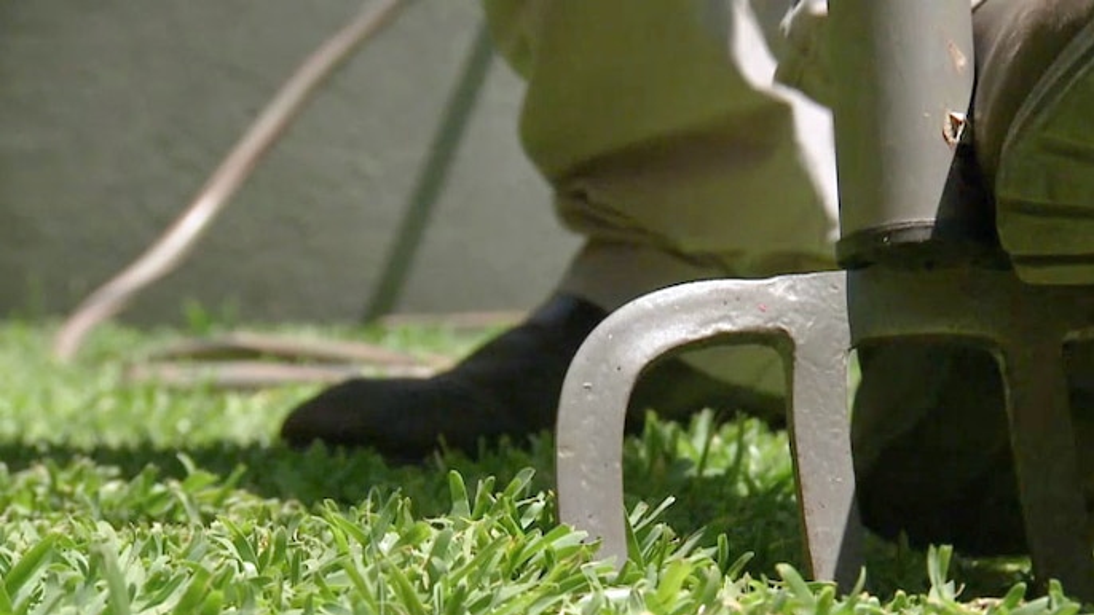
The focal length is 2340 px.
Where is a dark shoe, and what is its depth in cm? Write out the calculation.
Pixel: (496, 395)
Edges: (286, 419), (779, 400)
Apparent size = √((779 − 286)² + (419 − 400)²) = 493 px
Actual size ≈ 27.0 cm
Depth = focal length × actual size ÷ apparent size = 2340 × 27.0 ÷ 493 = 128.2 cm
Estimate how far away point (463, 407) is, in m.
1.27
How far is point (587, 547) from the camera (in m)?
0.91
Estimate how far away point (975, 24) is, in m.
0.98
